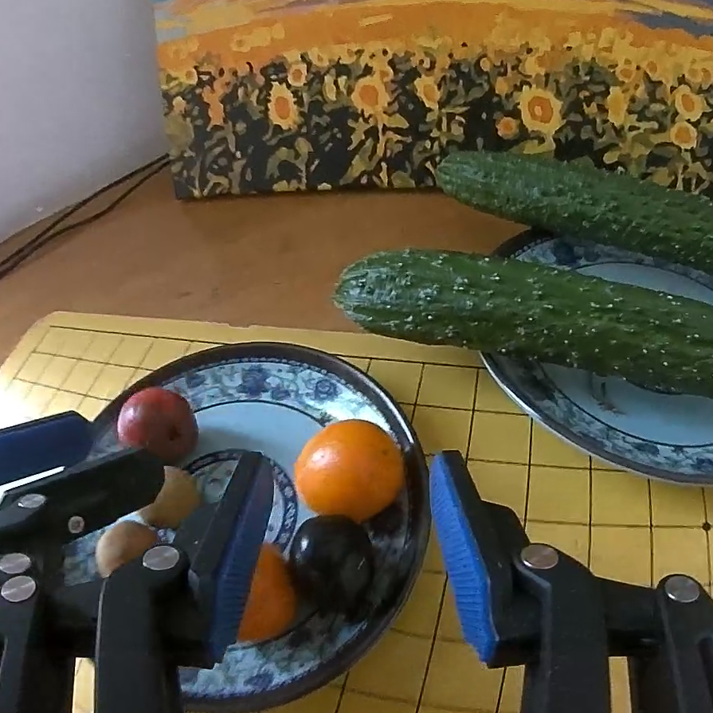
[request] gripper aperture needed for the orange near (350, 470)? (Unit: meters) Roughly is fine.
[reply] 0.03 m
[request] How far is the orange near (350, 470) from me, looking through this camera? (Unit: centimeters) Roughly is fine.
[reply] 14 cm
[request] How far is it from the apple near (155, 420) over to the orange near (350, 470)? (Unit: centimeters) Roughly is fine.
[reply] 8 cm
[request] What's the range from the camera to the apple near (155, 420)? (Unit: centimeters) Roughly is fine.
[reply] 17 cm
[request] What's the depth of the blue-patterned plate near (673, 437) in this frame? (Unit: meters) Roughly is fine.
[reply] 0.15 m
